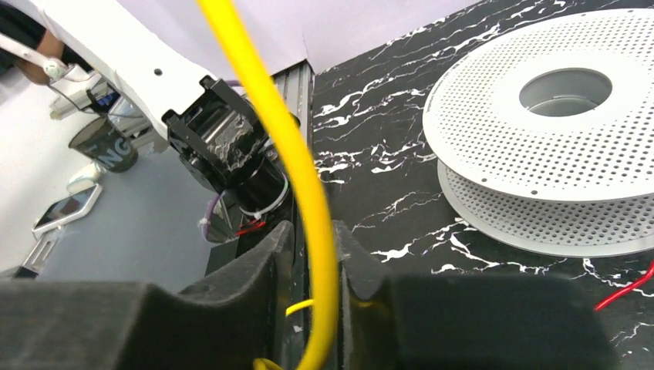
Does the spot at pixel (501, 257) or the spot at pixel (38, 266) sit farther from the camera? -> The spot at pixel (38, 266).
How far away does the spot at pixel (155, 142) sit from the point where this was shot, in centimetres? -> 68.1 cm.
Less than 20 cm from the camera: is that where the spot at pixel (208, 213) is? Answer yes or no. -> No.
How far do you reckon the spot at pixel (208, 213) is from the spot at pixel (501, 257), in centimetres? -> 34.9 cm.
